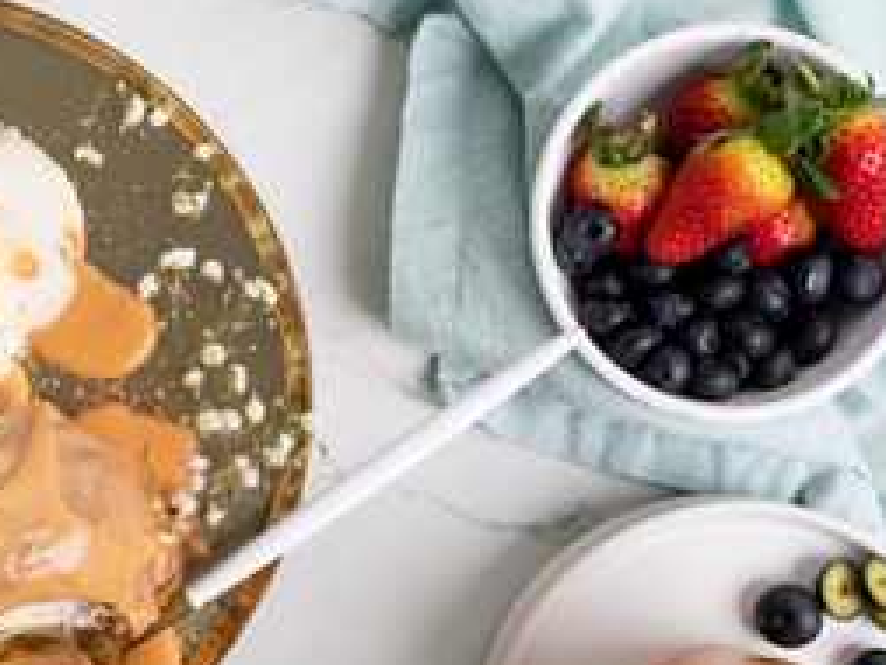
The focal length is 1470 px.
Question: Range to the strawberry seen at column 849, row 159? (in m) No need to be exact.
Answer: 0.37 m

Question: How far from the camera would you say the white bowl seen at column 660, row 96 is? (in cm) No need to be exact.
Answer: 40 cm

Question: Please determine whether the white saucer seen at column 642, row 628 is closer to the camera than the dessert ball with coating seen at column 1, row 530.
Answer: no

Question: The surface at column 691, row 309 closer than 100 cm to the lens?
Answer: yes

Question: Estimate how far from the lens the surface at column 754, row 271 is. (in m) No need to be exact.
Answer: 0.39 m

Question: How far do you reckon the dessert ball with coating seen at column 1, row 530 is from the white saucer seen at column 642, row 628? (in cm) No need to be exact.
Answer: 18 cm

